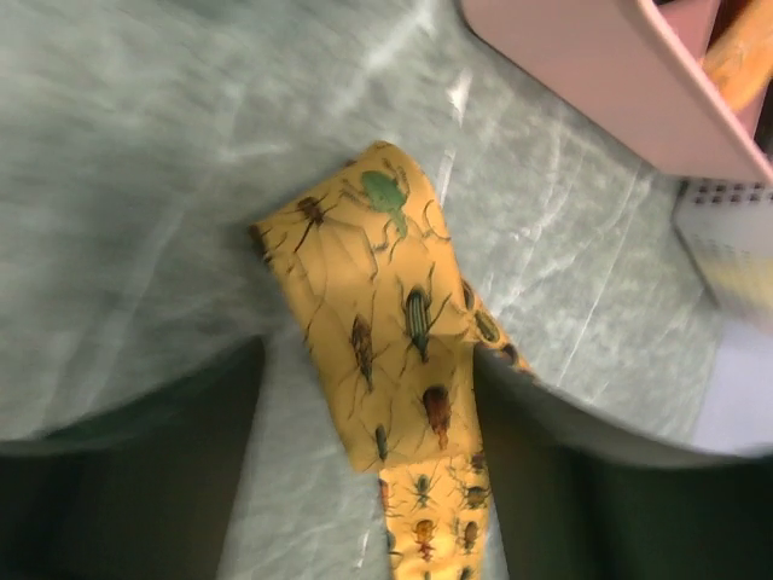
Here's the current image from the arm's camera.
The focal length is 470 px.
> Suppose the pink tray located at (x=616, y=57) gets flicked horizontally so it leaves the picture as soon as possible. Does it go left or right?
right
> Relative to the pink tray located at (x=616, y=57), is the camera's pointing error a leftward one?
yes
